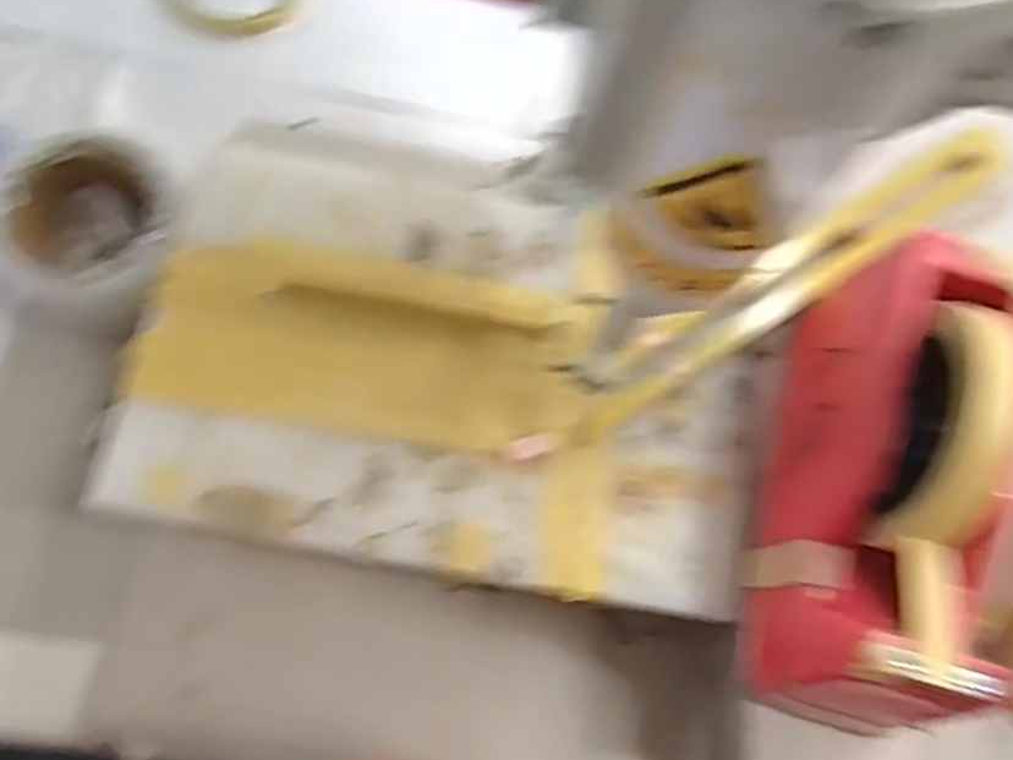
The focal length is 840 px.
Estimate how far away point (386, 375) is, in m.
0.400
